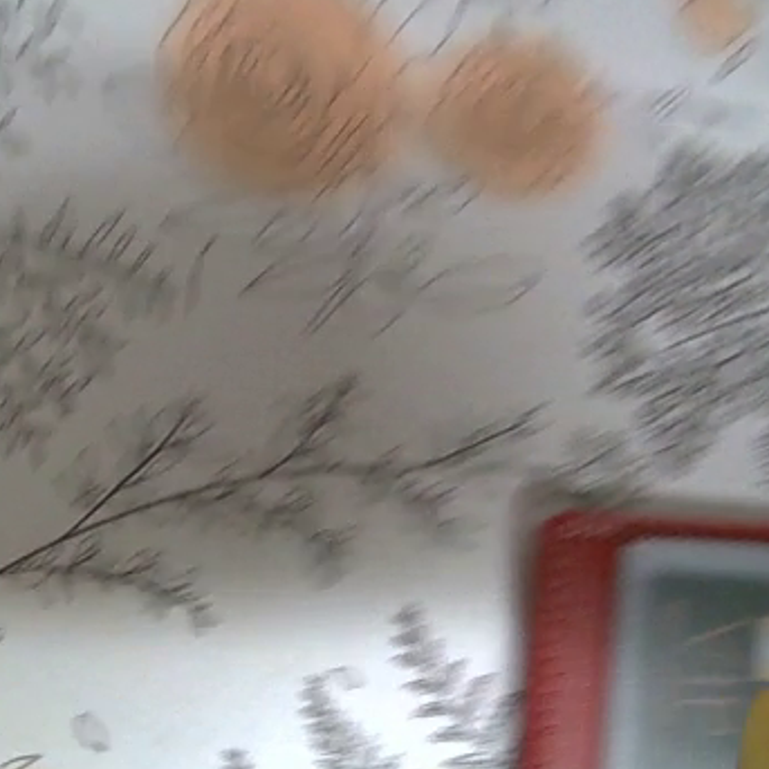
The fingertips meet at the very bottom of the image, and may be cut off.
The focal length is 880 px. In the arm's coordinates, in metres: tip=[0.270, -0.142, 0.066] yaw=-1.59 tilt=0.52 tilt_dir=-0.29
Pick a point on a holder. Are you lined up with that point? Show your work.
Holder: pixel (557, 727)
Where the gripper would land: (268, 634)
Offset right in the image ~ 0.050 m
Offset up in the image ~ -0.018 m
Image right, in the arm's axes = (cos(yaw), sin(yaw)) = (cos(-1.59), sin(-1.59)) = (-0.019, -1.000)
Image up, in the arm's axes = (-sin(yaw), cos(yaw)) = (1.000, -0.019)
Move = offset right * image right + offset up * image up = 0.050 * (-0.019, -1.000) + (-0.018) * (1.000, -0.019) = (-0.019, -0.050) m
Goal = tip + move = (0.270, -0.142) + (-0.019, -0.050) = (0.251, -0.192) m
Distance to move = sqrt((-0.019)**2 + (-0.050)**2) = 0.053 m
Lined up (within 0.02 m)? 0.053 >= 0.02, so no
